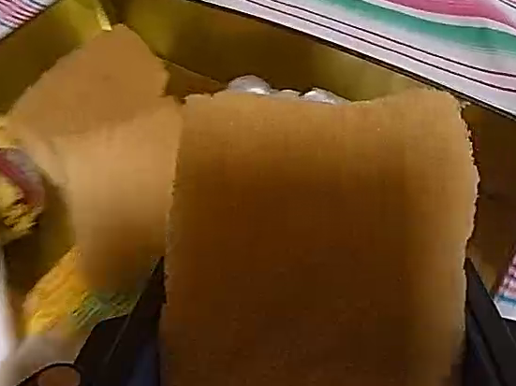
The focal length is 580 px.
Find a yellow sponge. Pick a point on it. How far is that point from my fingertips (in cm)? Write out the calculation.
Where the fingertips would meet: pixel (316, 276), depth ≈ 12.9 cm
Yellow sponge: pixel (317, 224), depth ≈ 10.1 cm
Ahead = object depth − fingertip depth = 10.1 − 12.9 = -2.8 cm
Right of the fingertips ≈ 0.0 cm
Down from the fingertips ≈ -1.8 cm
Total distance = √(ahead² + right² + down²) = √((-2.8)² + 0.0² + (-1.8)²) = 3.3 cm
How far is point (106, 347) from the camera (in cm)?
8.5
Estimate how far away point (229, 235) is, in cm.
9.8
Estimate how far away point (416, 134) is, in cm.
10.7
